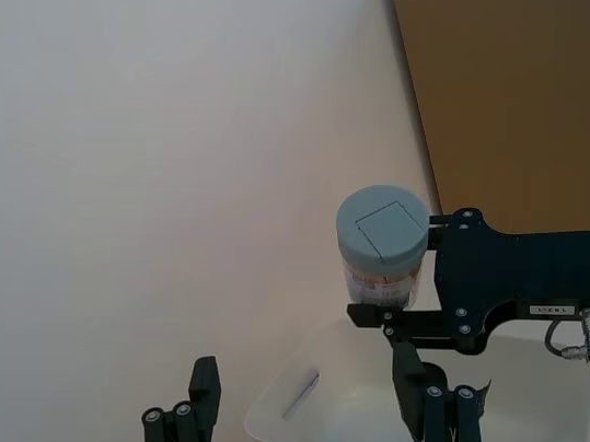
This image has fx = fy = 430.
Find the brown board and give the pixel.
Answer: (x=527, y=88)
